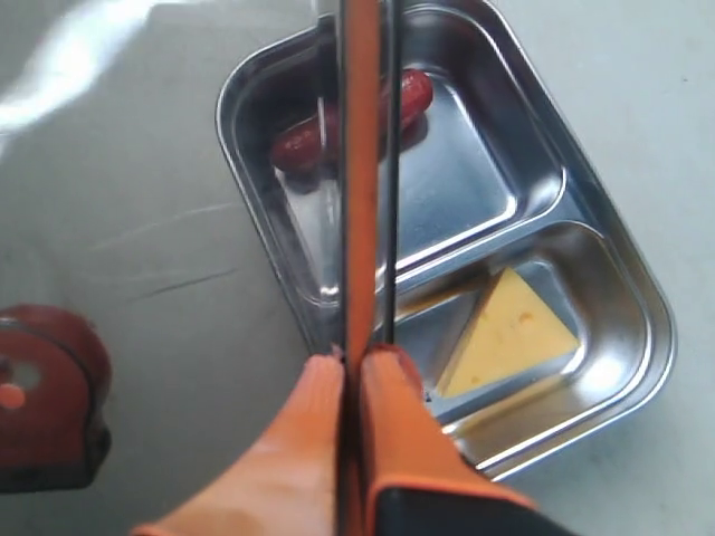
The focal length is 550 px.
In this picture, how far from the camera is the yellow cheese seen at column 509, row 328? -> It's roughly 27.2 cm from the lens.
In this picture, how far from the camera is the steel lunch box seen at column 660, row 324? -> It's roughly 23.7 cm from the lens.
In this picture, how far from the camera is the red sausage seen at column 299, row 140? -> It's roughly 30.1 cm from the lens.
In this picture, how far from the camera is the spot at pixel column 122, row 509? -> It's roughly 28.2 cm from the lens.
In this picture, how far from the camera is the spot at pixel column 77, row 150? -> It's roughly 32.1 cm from the lens.
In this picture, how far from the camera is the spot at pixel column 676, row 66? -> It's roughly 32.9 cm from the lens.
